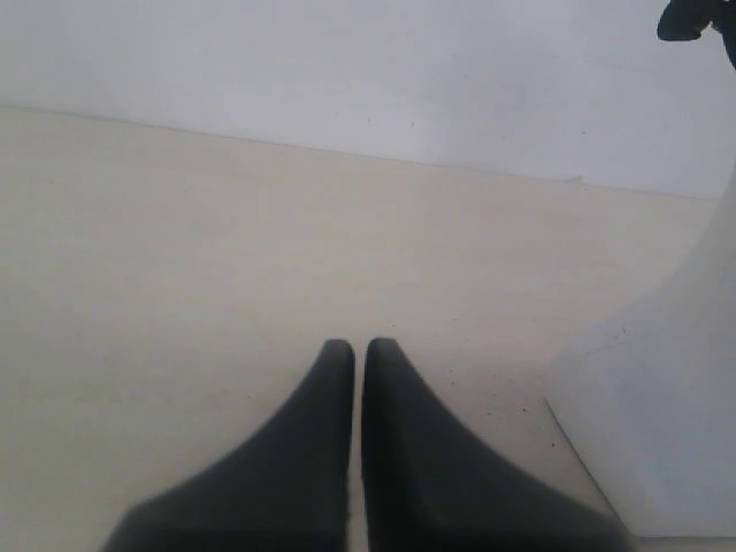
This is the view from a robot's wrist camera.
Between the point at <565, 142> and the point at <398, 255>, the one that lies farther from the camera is the point at <565, 142>.
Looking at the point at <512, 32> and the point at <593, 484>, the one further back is the point at <512, 32>.
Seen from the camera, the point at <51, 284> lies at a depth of 38 centimeters.
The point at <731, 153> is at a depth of 67 centimeters.
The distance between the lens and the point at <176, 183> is 53 centimeters.
